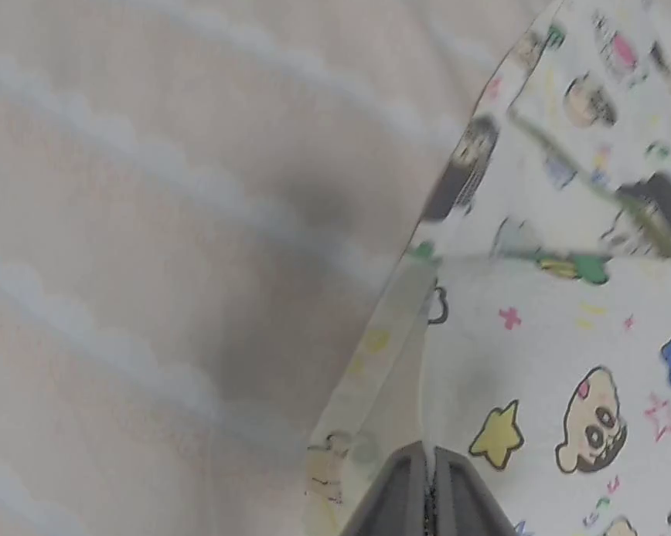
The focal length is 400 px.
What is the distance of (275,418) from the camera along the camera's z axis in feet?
0.518

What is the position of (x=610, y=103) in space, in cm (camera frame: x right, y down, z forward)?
(17.1, -10.6, 20.2)

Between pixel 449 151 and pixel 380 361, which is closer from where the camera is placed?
pixel 380 361

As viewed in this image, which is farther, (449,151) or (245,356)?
(449,151)

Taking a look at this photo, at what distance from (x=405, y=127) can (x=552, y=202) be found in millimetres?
85

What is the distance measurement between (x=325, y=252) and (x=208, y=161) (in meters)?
0.066

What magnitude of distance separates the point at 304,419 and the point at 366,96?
0.150 m

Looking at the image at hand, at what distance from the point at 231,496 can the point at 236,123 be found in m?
0.157

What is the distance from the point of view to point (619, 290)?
147 millimetres

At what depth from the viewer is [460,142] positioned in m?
0.174

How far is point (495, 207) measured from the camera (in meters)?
0.172

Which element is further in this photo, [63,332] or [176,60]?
[176,60]

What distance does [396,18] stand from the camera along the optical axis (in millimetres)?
198

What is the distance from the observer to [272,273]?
16.8cm

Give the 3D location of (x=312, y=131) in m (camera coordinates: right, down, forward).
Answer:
(-0.012, -0.063, 0.181)

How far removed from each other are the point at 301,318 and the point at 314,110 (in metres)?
0.096

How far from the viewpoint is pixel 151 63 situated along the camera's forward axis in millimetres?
181

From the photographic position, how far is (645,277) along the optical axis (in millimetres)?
161

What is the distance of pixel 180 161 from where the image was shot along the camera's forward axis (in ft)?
0.569

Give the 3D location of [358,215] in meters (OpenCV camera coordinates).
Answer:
(0.010, -0.023, 0.175)

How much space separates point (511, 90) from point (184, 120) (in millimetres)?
168
